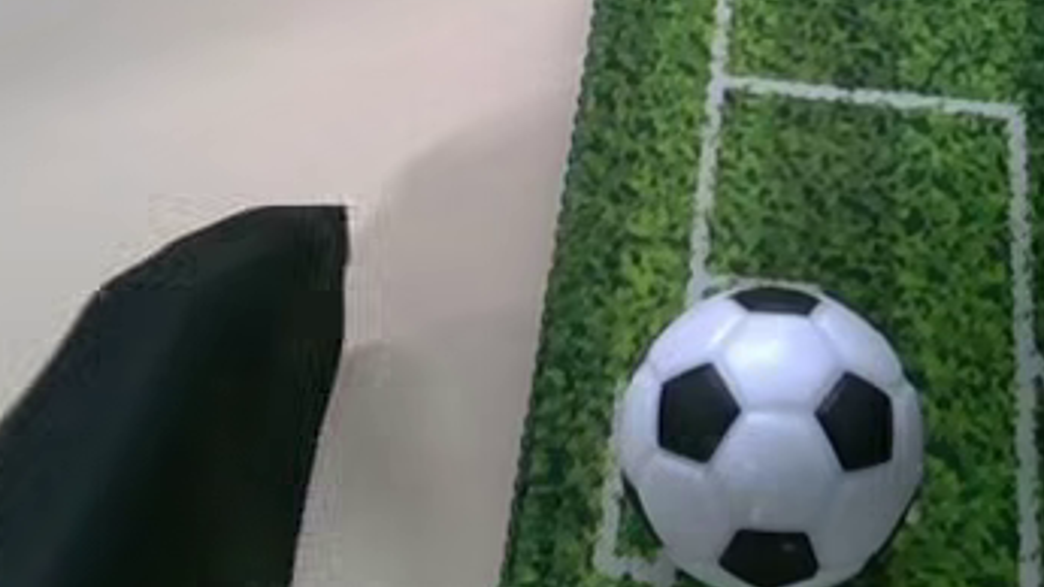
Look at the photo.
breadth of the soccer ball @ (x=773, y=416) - 2.2 cm
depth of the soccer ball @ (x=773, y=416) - 8.3 cm
